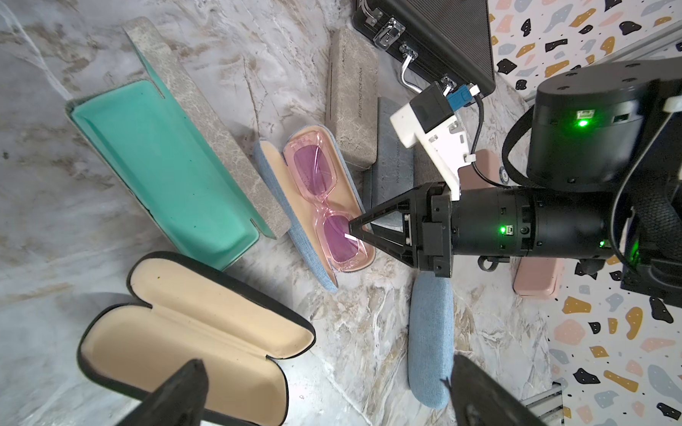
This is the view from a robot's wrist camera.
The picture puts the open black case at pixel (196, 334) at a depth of 211 millimeters.
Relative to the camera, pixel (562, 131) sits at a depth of 163 millimeters.
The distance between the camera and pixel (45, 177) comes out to 175 millimeters.
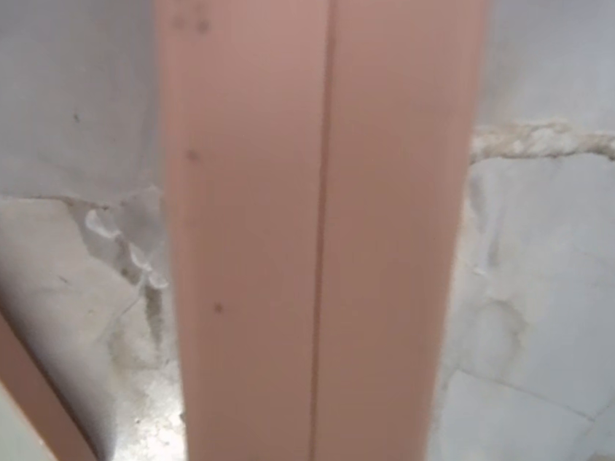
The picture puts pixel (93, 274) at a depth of 118 millimeters.
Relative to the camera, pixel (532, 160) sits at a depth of 124 millimeters.
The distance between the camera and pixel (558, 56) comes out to 116 millimeters.
